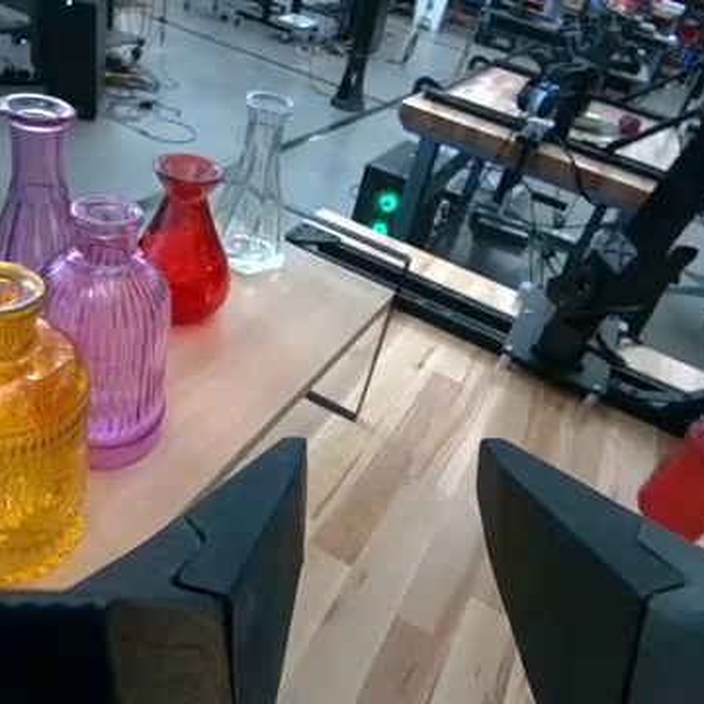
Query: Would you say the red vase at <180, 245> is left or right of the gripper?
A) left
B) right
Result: A)
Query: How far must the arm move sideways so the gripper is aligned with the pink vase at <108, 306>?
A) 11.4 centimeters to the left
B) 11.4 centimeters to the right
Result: A)
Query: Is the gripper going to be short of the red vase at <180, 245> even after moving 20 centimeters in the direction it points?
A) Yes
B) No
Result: A)
